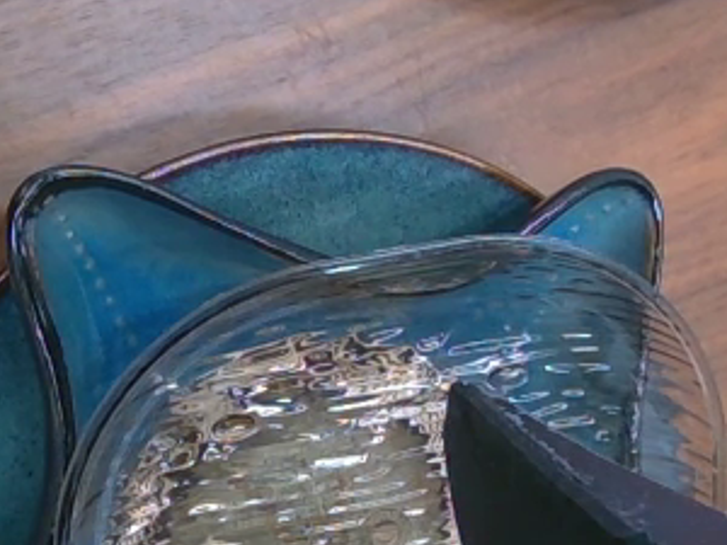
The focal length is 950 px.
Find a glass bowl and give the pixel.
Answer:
[388,529]

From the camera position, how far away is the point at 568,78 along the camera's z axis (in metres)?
0.273

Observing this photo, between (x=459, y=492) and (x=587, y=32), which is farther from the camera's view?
(x=587, y=32)

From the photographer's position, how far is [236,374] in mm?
205

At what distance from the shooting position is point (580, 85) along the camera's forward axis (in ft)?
0.900

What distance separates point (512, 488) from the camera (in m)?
0.119

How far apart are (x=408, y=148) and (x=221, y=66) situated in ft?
0.169

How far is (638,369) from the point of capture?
0.222 m

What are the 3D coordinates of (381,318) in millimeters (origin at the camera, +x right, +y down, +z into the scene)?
(3, 10, 205)

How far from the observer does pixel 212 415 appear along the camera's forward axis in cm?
20.7

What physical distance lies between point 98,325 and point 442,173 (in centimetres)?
9.1

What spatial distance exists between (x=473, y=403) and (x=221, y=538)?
99 millimetres

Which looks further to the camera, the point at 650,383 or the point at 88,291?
the point at 650,383

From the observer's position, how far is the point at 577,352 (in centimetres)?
21.9

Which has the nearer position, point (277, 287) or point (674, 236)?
point (277, 287)

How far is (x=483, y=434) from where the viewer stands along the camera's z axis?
0.431 ft

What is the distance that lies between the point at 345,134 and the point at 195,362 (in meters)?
0.063

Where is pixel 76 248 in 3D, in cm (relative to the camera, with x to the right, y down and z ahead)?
(-5.5, -0.5, 17.5)
